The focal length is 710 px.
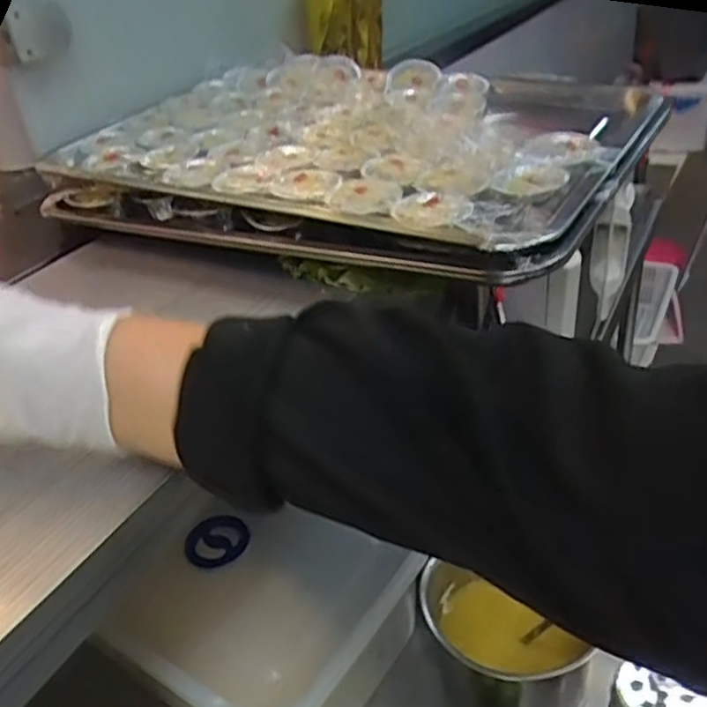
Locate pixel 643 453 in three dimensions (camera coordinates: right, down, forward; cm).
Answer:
(9.3, 3.2, 22.6)

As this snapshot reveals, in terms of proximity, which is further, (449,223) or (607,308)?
(607,308)

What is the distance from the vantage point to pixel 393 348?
0.30 meters

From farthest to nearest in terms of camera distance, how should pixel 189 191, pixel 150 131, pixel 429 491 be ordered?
pixel 150 131 → pixel 189 191 → pixel 429 491

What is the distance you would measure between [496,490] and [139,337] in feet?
0.57

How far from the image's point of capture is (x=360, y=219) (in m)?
0.48

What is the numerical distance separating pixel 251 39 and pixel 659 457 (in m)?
0.75

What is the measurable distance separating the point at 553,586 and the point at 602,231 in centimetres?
78.7

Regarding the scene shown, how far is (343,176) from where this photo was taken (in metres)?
0.54

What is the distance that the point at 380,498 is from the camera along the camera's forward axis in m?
0.29

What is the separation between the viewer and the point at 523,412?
26.7cm

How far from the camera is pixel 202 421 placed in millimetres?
307

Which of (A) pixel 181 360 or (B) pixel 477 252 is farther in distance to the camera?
(B) pixel 477 252

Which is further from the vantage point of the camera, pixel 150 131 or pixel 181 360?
pixel 150 131

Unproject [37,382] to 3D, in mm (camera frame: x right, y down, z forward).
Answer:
(-146, 13, 327)

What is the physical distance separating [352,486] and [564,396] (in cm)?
9.4

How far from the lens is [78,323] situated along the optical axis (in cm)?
33.1

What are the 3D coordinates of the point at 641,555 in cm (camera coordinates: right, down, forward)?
(9.5, 6.7, 23.3)

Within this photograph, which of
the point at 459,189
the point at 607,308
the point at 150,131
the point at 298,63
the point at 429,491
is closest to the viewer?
the point at 429,491

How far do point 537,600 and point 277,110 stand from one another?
23.10 inches

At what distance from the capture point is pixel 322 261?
19.89 inches

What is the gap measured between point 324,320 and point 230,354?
45mm

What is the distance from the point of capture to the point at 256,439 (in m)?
0.30
